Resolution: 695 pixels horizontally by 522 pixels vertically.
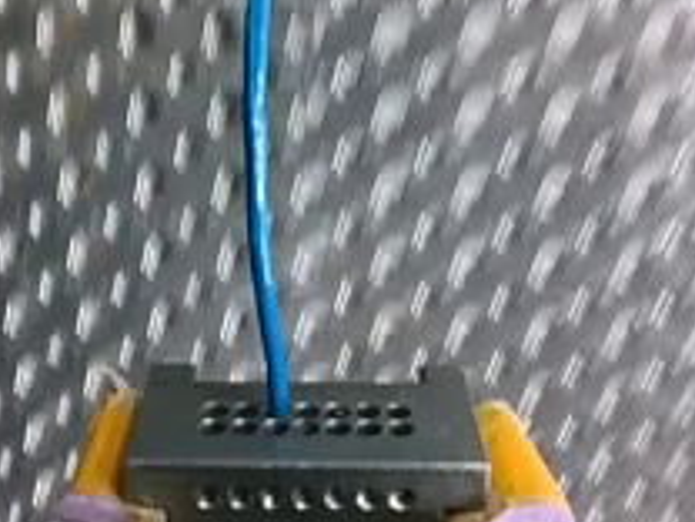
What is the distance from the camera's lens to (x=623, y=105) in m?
0.237

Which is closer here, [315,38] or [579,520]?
[315,38]

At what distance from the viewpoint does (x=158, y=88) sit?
0.241 meters

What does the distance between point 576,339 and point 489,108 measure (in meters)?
0.066

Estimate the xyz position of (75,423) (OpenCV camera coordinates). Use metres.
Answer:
(-0.078, 0.046, 0.282)

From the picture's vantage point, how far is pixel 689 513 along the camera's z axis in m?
0.283

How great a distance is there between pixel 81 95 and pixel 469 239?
102mm

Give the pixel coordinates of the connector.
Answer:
(305, 453)

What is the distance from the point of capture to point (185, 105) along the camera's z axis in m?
0.242

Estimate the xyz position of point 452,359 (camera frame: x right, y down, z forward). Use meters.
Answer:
(0.028, 0.026, 0.268)

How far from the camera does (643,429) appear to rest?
273 millimetres

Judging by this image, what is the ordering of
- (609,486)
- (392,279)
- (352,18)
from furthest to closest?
(609,486)
(392,279)
(352,18)

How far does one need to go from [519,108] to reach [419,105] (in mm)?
23

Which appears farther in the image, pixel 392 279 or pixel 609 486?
pixel 609 486

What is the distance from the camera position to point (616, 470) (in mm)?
279

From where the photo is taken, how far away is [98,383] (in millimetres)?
276

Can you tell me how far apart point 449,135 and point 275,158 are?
42 millimetres

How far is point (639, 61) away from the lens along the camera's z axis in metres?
0.233
